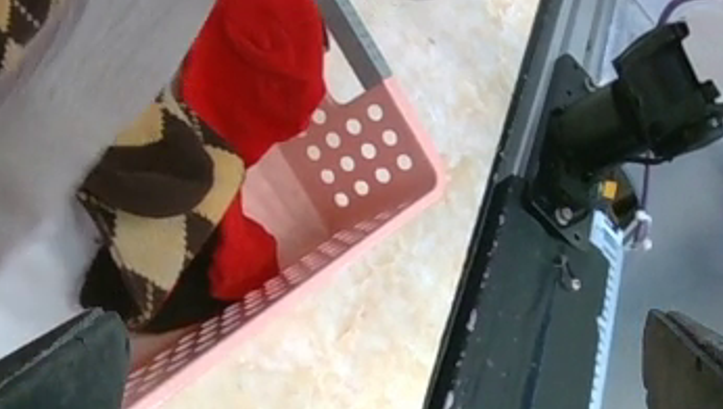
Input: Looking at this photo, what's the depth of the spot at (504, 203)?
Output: 64.0 cm
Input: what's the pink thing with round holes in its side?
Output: It's a plastic basket.
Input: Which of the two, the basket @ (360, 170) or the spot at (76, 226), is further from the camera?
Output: the basket @ (360, 170)
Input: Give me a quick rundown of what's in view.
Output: A pink plastic basket on the left holds red fabric items and brown and cream argyle-patterned ones, with something white and fuzzy partly covering the view. To the right is a dark metal rail with a black mechanical part mounted on it. Dark gripper fingers show at the bottom left and right edges.
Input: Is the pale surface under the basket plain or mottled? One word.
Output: Mottled
